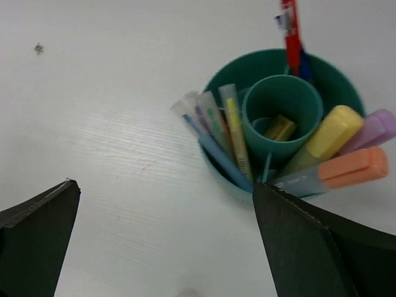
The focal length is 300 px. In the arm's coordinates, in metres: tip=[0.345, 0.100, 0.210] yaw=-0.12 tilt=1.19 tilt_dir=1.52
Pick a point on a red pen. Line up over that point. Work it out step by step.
Red pen: pixel (289, 27)
Spot straight below the gripper: (199, 220)
Error right in the image ≈ 0.093 m
Error up in the image ≈ 0.148 m
Image right, in the arm's axes = (cos(yaw), sin(yaw)) = (cos(-0.12), sin(-0.12)) = (0.993, -0.120)
Image up, in the arm's axes = (-sin(yaw), cos(yaw)) = (0.120, 0.993)
Move = error right × image right + error up × image up = 0.093 × (0.993, -0.120) + 0.148 × (0.120, 0.993) = (0.110, 0.136) m
New position = tip + move = (0.345, 0.100) + (0.110, 0.136) = (0.455, 0.236) m
Distance to move = √(0.110² + 0.136²) = 0.175 m
Lined up already (within 0.02 m)? 0.175 ≥ 0.02, so no
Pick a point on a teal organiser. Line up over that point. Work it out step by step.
Teal organiser: pixel (338, 86)
Spot straight below the gripper: (199, 220)
Error right in the image ≈ 0.142 m
Error up in the image ≈ 0.115 m
Image right, in the arm's axes = (cos(yaw), sin(yaw)) = (cos(-0.12), sin(-0.12)) = (0.993, -0.120)
Image up, in the arm's axes = (-sin(yaw), cos(yaw)) = (0.120, 0.993)
Move = error right × image right + error up × image up = 0.142 × (0.993, -0.120) + 0.115 × (0.120, 0.993) = (0.155, 0.097) m
New position = tip + move = (0.345, 0.100) + (0.155, 0.097) = (0.500, 0.197) m
Distance to move = √(0.155² + 0.097²) = 0.183 m
Lined up already (within 0.02 m)? 0.183 ≥ 0.02, so no
